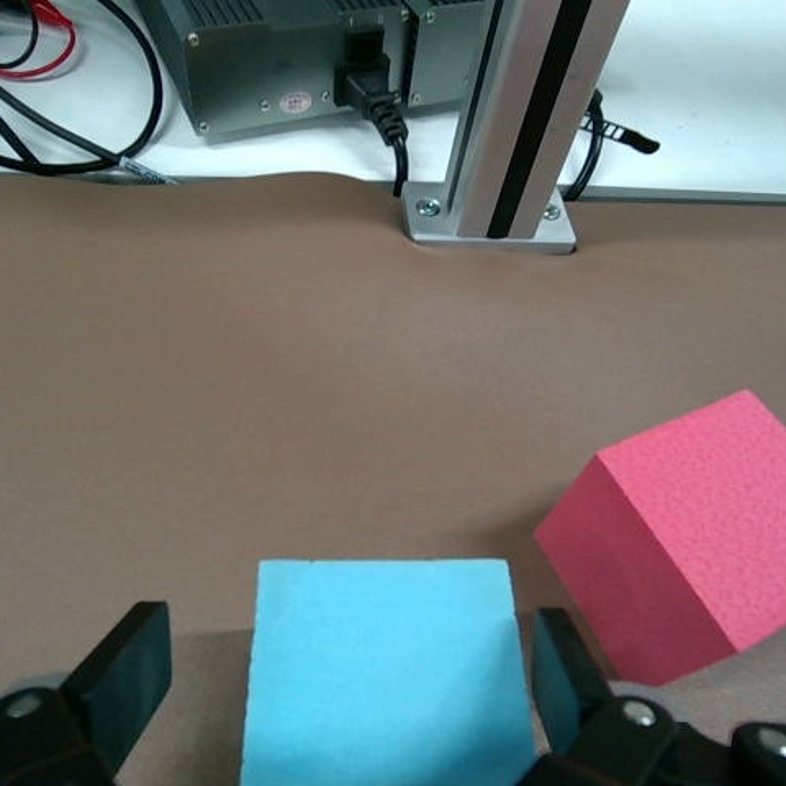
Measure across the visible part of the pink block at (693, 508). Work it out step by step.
True span ≈ 5.9 cm
Opposite edges: (647, 431), (767, 634)
Span in the image = √((767 − 647)² + (634 − 431)²) = 236 px
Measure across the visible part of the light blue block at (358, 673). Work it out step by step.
True span ≈ 6.0 cm
Opposite edges: (251, 673), (523, 673)
Span in the image = 523 − 251 = 272 px
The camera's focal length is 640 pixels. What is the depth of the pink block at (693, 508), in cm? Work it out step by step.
Depth = focal length × true span ÷ span in the image = 640 × 5.9 ÷ 236 = 16.0 cm
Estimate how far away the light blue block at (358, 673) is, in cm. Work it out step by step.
Depth = focal length × true span ÷ span in the image = 640 × 6.0 ÷ 272 = 14.1 cm
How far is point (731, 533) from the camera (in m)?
0.167
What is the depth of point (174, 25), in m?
0.297
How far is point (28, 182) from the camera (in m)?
0.289
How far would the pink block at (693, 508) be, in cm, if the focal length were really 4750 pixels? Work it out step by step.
Depth = focal length × true span ÷ span in the image = 4750 × 5.9 ÷ 236 = 118.8 cm
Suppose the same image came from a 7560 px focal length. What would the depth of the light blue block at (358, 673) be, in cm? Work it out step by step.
Depth = focal length × true span ÷ span in the image = 7560 × 6.0 ÷ 272 = 166.8 cm
